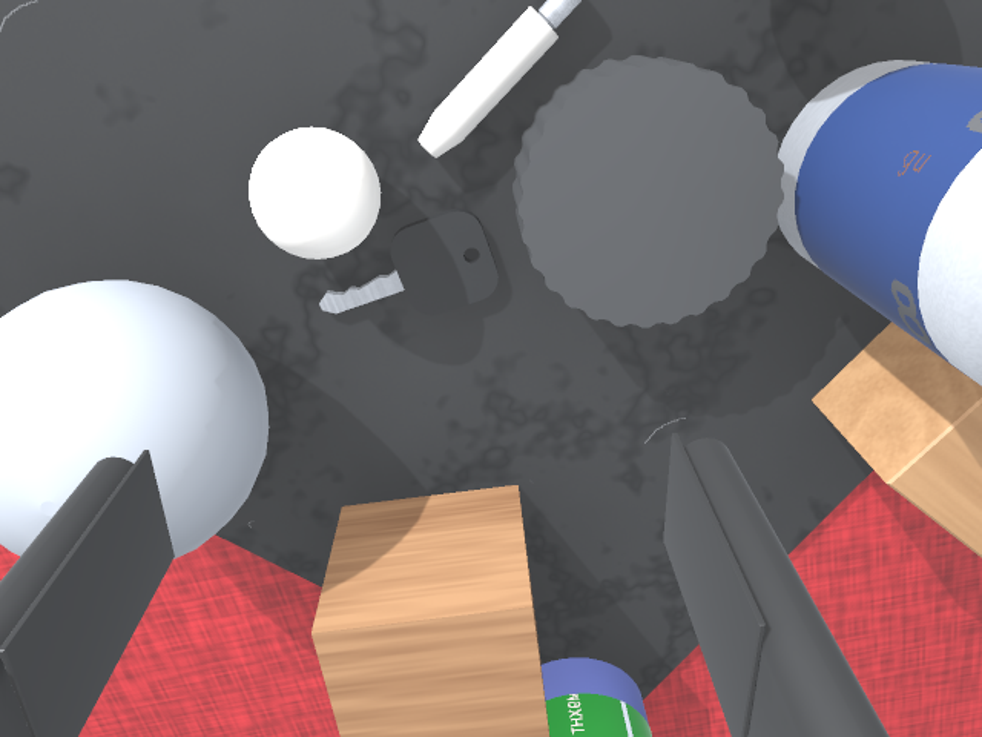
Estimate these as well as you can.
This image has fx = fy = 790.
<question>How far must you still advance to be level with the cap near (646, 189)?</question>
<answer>85 mm</answer>
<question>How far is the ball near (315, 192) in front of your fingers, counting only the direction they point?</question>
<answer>79 mm</answer>
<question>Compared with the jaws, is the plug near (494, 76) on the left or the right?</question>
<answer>right</answer>
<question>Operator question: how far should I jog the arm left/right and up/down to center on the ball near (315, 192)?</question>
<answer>25 mm left, 23 mm up</answer>
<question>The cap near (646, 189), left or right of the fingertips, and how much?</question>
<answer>46 mm right</answer>
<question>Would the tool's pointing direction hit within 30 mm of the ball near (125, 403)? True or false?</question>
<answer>false</answer>
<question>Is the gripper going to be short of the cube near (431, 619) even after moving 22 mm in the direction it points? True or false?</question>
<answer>true</answer>
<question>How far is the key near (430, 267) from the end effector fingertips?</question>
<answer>104 mm</answer>
